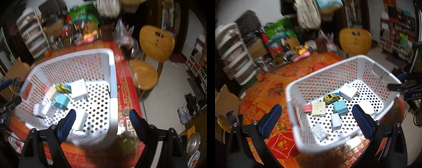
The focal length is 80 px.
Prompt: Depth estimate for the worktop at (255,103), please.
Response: 40.1cm

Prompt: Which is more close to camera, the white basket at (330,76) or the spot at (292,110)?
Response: the spot at (292,110)

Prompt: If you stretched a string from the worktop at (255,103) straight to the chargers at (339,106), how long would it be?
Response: 48.3cm

